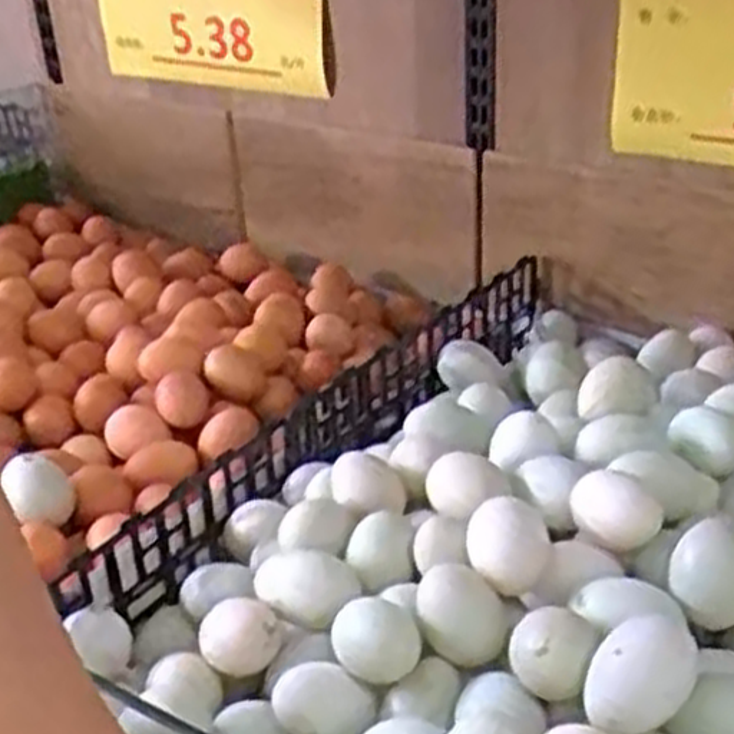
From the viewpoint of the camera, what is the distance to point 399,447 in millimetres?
763

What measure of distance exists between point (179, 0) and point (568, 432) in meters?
0.588

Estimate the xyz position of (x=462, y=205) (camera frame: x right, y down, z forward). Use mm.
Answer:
(86, -145, 1037)

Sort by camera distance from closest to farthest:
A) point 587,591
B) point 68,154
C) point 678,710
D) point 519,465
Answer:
point 678,710
point 587,591
point 519,465
point 68,154

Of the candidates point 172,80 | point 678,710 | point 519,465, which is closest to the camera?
point 678,710

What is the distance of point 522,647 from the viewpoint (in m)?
0.550

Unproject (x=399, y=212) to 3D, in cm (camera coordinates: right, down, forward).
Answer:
(3.0, -14.1, 105.5)

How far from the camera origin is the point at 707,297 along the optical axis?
3.324ft

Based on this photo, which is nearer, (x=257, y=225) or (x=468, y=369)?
(x=468, y=369)

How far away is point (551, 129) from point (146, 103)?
1.428ft

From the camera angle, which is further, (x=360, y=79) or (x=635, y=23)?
(x=360, y=79)

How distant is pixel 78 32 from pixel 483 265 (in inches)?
18.76

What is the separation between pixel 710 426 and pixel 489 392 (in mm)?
183

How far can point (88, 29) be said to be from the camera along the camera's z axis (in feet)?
3.817

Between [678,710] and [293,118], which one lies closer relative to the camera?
[678,710]

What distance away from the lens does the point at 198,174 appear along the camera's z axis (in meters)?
1.175

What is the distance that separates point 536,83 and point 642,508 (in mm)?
450

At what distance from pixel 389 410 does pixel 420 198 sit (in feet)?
0.791

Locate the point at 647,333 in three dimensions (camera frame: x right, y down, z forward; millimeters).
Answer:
(244, -28, 989)

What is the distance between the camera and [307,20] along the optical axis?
3.340 ft

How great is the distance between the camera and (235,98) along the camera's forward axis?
1101 millimetres

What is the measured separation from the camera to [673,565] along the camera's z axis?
1.965ft

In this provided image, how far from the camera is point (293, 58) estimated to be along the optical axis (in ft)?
3.377
